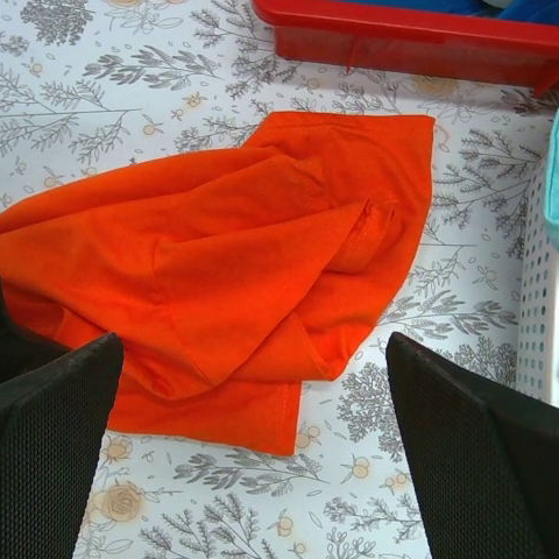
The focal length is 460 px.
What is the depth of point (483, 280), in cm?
34.2
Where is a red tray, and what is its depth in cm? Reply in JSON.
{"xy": [480, 49], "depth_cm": 30.8}
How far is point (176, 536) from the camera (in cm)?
32.9
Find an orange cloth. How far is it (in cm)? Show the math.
Position in the image: (241, 268)
Edge pixels: (173, 157), (275, 453)
Apparent size = √((275 − 173)² + (453 − 157)²) = 313 px
Actual size ≈ 22.4 cm
Distance from the camera = focal length × actual size ÷ apparent size = 460 × 22.4 ÷ 313 = 32.9 cm
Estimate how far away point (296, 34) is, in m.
0.324
